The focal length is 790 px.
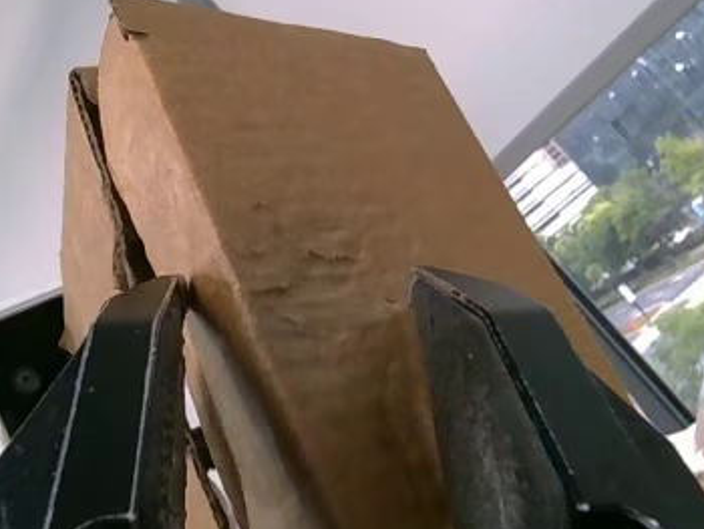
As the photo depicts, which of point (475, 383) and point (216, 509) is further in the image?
point (216, 509)

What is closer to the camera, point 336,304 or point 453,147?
point 336,304

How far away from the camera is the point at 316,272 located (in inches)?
4.06

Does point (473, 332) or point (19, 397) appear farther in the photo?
point (19, 397)

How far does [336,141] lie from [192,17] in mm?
30

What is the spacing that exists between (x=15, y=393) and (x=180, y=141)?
14.3 cm

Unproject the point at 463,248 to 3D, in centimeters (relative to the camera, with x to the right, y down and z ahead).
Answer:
(1.6, -0.2, 12.3)

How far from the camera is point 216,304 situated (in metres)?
0.10

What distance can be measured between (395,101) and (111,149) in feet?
0.16

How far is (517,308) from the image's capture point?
0.267ft

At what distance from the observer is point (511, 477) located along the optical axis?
7.2 centimetres

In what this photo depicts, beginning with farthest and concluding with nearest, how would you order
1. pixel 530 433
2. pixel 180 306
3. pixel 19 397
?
pixel 19 397, pixel 180 306, pixel 530 433

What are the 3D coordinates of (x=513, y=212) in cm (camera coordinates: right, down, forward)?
(2.7, -0.9, 13.8)

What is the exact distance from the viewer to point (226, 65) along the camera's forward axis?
4.63 inches

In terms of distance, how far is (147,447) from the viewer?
6.5 centimetres

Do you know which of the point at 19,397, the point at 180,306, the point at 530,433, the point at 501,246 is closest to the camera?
the point at 530,433

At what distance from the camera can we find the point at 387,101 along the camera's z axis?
136mm

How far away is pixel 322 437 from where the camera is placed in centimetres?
9.0

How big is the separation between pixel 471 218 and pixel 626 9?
82.0cm

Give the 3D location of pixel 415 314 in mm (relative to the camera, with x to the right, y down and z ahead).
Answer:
(8, 6, 100)

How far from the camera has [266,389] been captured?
0.300ft

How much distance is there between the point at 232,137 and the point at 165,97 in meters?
0.01

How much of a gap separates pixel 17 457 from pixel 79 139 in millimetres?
78
